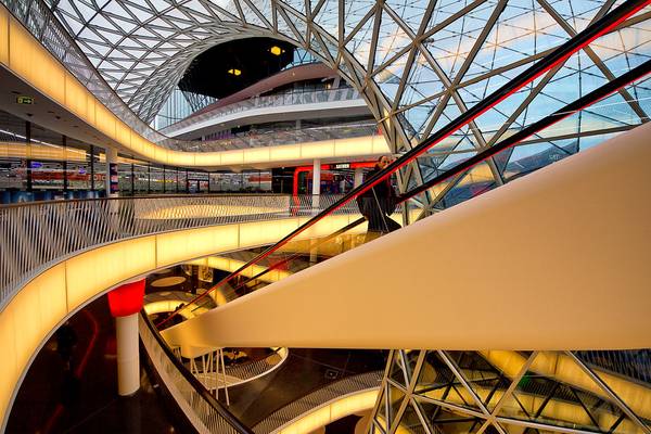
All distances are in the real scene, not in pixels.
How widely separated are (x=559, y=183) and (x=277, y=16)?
1019 inches

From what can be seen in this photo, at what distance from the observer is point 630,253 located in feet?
4.42

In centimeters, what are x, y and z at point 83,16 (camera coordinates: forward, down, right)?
(3148, -1969, -2385)

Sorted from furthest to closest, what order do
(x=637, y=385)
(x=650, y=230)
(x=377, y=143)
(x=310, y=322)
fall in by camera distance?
(x=377, y=143)
(x=637, y=385)
(x=310, y=322)
(x=650, y=230)

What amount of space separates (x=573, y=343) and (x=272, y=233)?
18.4 meters

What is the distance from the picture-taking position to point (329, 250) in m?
6.33

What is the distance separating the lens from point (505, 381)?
28.2ft

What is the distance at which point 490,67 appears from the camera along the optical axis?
10.5 meters

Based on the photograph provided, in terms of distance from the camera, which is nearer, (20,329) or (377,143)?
(20,329)

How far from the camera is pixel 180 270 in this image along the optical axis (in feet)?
128

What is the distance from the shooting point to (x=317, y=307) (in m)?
2.81

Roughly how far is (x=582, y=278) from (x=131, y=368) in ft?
50.7

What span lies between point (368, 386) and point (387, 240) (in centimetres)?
1983

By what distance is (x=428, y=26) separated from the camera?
1250cm

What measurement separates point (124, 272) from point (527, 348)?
39.9 ft

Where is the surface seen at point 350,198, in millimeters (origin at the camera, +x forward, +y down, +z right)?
(4660, -276, 371)

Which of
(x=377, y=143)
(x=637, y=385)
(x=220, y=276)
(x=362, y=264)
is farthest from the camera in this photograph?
(x=220, y=276)

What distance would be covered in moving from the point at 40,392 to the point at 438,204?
1676cm

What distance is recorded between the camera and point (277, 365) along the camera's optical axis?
2208 centimetres

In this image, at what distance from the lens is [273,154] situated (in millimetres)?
28391

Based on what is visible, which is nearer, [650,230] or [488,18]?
[650,230]

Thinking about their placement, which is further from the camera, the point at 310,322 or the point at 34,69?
the point at 34,69

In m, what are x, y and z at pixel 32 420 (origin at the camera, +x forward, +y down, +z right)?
(10.69, 6.79, -9.80)
